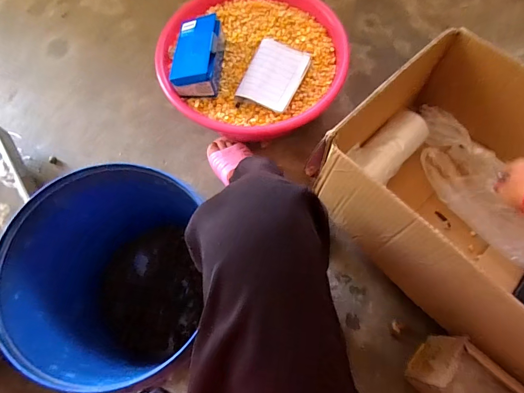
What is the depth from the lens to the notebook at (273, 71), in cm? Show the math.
Opposite edges: (288, 46), (259, 105)
True size across the line of sight: about 12.6 cm
Size in the image = sqrt((288 - 259)^2 + (105 - 46)^2) = 66 px
Focal length: about 340 px
Depth = focal length * true size / size in the image = 340 * 12.6 / 66 = 64.9 cm
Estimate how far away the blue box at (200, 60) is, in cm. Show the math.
Opposite edges: (204, 15), (192, 96)
True size across the line of sight: about 15.5 cm
Size in the image = sqrt((204 - 192)^2 + (96 - 15)^2) = 82 px
Depth = focal length * true size / size in the image = 340 * 15.5 / 82 = 64.3 cm
